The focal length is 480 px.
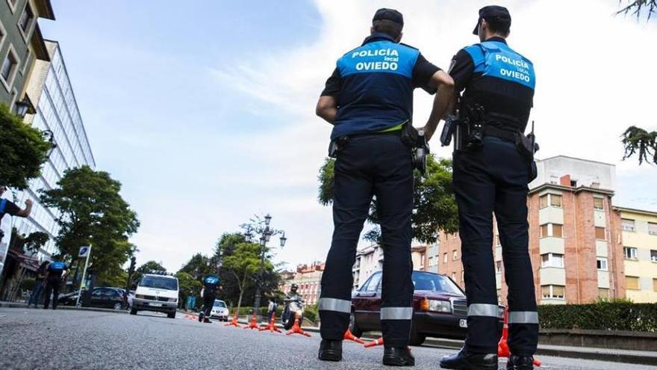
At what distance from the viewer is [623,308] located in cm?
1830

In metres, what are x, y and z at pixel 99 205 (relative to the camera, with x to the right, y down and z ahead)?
(-15.58, 1.37, 32.94)

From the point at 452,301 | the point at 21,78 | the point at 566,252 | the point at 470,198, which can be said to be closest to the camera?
the point at 470,198

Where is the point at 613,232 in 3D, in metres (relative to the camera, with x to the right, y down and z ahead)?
(26.03, 4.30, 44.22)

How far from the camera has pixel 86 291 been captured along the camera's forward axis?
2370cm

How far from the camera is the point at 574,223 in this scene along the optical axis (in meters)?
44.0

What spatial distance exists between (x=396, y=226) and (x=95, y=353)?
5.71 feet

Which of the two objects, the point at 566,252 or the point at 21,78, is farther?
the point at 566,252

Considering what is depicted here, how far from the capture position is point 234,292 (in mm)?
65812

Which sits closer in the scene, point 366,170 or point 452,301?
point 366,170

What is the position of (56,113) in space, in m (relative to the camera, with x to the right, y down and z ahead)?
(-24.94, -6.50, 44.34)

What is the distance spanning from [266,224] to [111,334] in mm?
29660

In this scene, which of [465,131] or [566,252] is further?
[566,252]

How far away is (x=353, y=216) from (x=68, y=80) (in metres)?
52.8

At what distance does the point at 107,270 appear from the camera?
4300cm

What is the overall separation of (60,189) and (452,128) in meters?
34.5

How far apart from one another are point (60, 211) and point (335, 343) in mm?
34863

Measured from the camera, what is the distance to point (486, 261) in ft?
9.30

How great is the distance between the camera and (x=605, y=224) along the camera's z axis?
144 feet

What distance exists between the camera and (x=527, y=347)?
103 inches

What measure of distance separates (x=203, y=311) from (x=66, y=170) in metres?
22.7

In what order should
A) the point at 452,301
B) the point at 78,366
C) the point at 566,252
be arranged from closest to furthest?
the point at 78,366 → the point at 452,301 → the point at 566,252

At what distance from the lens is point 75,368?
1368 mm
